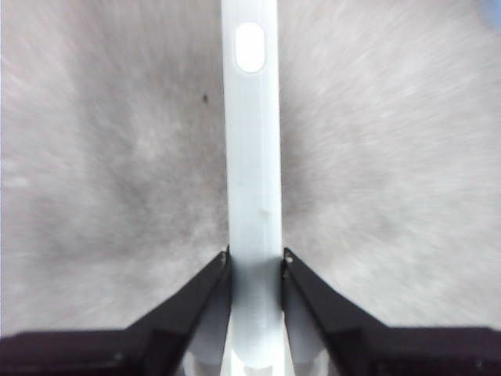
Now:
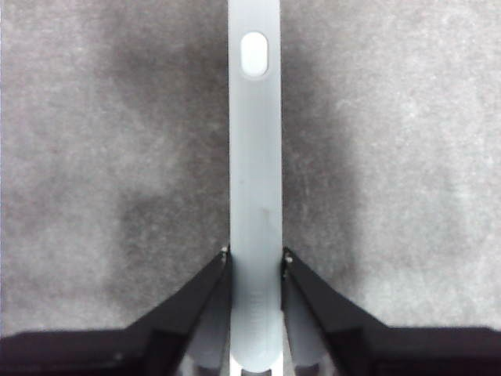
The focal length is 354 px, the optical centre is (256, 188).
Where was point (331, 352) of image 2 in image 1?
on the gripper
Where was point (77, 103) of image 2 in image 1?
[76, 127]
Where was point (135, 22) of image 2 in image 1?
[106, 61]
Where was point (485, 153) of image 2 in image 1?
[382, 108]
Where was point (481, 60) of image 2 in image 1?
[369, 39]
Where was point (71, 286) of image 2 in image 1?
[98, 255]
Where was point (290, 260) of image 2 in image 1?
on the gripper
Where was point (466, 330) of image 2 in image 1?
on the gripper
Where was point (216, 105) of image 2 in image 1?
[176, 110]
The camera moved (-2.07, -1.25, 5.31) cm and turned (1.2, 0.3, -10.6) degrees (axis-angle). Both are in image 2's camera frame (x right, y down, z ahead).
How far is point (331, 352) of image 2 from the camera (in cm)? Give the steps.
Same point in image 1: it moves with the camera, so can't triangulate
Estimated depth ≈ 7.5 cm
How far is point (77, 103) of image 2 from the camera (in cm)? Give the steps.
Same point in image 1: (76, 127)
Lens distortion: small
Without the rotation = (76, 127) rotated by (-1.2, -0.3, 10.6) degrees = (88, 102)
Shift in x = 88 - 77 = 11 px
Pixels from centre = 88 - 256 = -168 px
Depth = (focal length × move right - pixels from centre × move ahead) / shift = (354 × (-2.07) - (-168) × 5.31) / 11 = (-732.78 - (-892.08)) / 11 = 159.3 / 11 = 14.5 cm
